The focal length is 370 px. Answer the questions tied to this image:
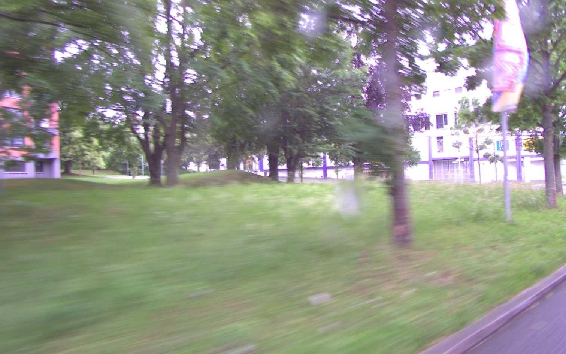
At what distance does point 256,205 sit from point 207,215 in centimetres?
115

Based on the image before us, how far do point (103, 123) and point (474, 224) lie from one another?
2583cm

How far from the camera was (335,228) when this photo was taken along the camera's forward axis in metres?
6.95

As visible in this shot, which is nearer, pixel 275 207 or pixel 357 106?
pixel 357 106

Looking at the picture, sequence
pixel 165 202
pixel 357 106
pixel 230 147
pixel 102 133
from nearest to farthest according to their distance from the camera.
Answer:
pixel 357 106 < pixel 165 202 < pixel 102 133 < pixel 230 147

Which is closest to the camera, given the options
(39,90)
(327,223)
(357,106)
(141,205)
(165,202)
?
(357,106)

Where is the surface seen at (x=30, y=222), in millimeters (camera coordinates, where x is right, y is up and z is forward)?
(-4547, -790, 6960)

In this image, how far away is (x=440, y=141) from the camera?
220 ft

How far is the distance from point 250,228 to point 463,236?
165 inches

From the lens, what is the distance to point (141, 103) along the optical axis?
14.6 m

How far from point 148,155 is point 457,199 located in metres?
20.7

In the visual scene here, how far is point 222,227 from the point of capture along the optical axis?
718cm

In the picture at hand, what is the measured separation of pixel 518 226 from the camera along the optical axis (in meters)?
8.21

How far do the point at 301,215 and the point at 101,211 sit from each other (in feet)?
13.5

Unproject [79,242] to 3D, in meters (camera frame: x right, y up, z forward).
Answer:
(-3.48, -1.08, 6.56)

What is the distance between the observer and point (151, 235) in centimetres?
685

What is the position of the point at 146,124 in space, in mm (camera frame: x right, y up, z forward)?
(-9129, 3375, 25418)

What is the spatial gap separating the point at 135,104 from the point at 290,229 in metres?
10.1

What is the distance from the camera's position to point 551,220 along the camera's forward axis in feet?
30.9

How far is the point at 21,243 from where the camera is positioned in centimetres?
599

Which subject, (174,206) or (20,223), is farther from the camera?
(174,206)

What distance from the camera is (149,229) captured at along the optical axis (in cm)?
729

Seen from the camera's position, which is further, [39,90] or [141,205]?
[39,90]
